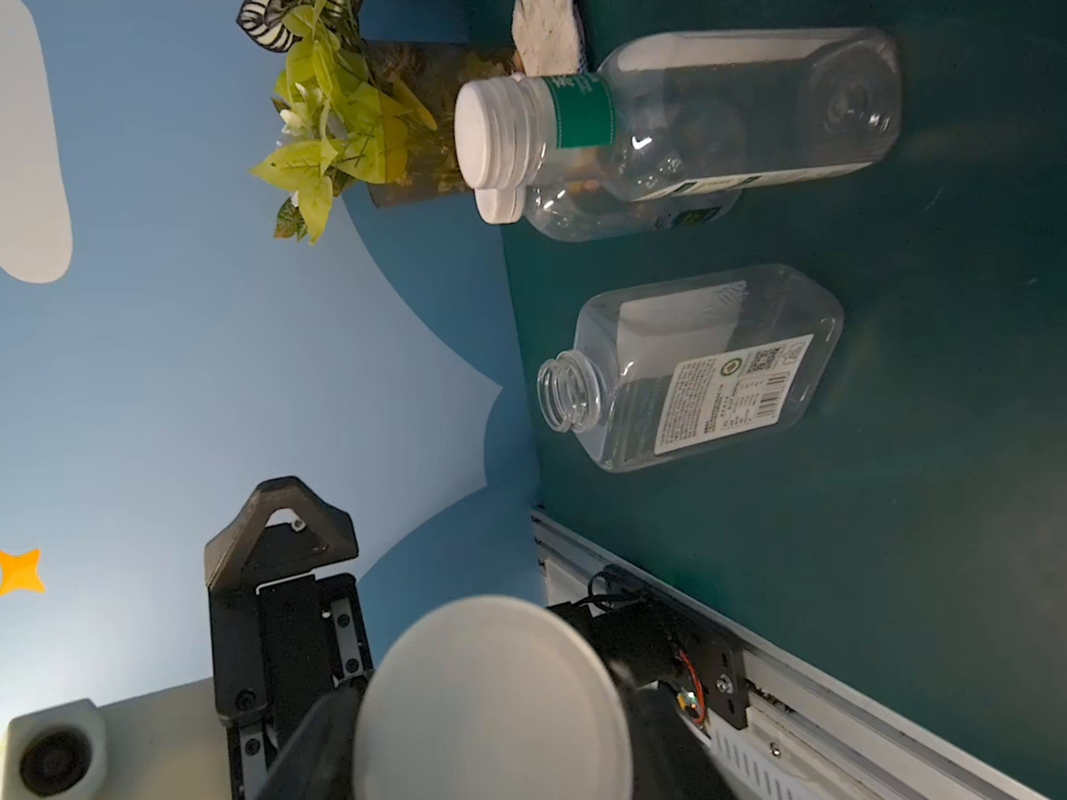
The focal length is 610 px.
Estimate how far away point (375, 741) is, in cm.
8.6
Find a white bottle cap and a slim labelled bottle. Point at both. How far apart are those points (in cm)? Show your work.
White bottle cap: at (504, 114), depth ~ 23.7 cm
Slim labelled bottle: at (691, 367), depth ~ 31.5 cm
Gap in the image plane ~ 13.5 cm
Depth gap = 31.5 - 23.7 = 7.8 cm
Straight-line distance = sqrt(gap in the image plane**2 + depth gap**2) = sqrt(13.5**2 + 7.8**2) = 15.6 cm
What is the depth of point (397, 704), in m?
0.089
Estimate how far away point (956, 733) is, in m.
0.308
